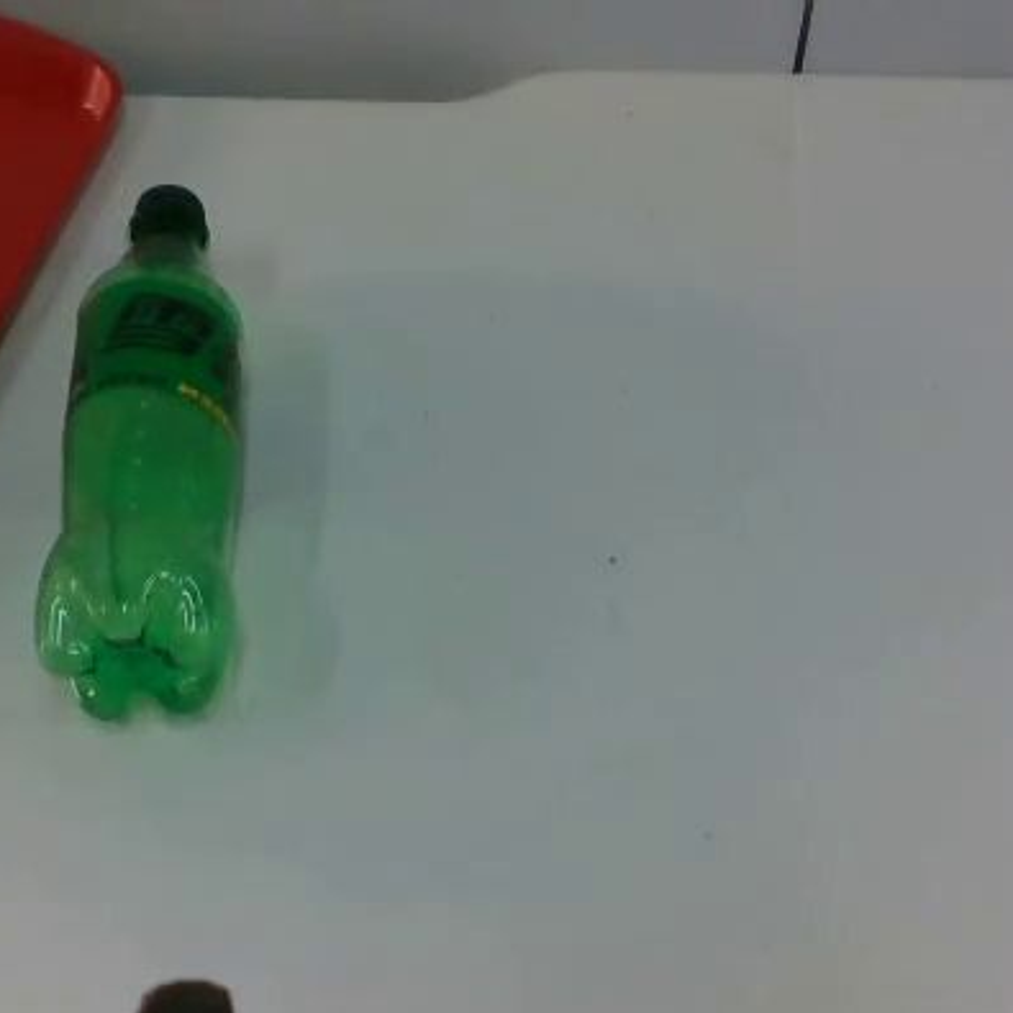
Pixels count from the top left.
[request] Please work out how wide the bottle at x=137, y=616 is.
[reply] About 0.058 m
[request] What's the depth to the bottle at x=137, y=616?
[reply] About 0.460 m
